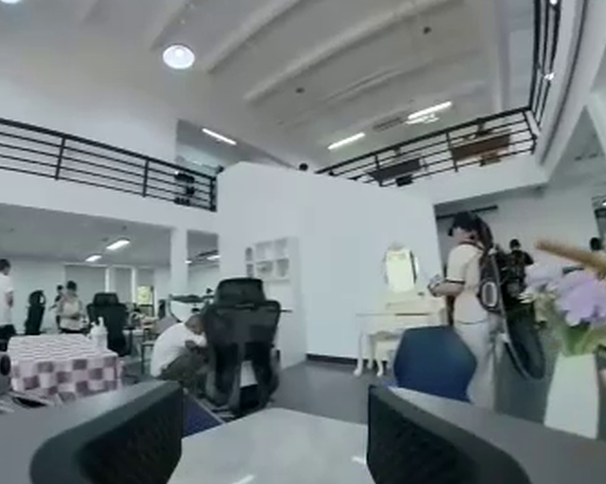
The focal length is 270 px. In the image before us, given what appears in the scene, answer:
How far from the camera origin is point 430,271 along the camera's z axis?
3.135 meters

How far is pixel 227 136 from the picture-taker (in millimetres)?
6425

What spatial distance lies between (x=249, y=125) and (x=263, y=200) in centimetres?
341.1

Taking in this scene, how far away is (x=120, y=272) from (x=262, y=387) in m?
7.732

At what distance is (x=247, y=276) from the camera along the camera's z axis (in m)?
4.668

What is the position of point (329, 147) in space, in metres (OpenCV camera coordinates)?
(0.897, -3.122, 8.908)

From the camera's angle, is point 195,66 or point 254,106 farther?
point 254,106

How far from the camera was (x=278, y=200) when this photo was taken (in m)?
4.539

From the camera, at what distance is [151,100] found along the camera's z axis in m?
4.822

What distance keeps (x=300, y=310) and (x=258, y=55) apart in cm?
558.9

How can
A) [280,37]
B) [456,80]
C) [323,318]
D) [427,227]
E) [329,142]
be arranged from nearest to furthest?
[427,227] < [323,318] < [280,37] < [456,80] < [329,142]

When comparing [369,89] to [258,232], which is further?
[369,89]

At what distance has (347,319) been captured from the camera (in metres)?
3.674

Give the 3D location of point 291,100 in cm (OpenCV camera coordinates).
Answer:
(-26.6, -384.5, 703.3)

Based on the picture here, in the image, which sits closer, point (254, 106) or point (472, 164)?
point (472, 164)

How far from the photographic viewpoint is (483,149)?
428.1 cm

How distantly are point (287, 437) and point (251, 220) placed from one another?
4.506 meters

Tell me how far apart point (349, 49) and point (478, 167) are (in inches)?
149.80

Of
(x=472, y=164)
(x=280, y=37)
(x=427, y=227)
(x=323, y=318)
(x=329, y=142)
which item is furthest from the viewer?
(x=329, y=142)

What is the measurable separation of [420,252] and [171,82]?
5.973 meters

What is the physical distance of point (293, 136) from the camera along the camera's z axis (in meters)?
8.383

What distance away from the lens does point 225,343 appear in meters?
1.578

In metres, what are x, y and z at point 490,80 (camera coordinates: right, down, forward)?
(4.570, -3.860, 5.513)
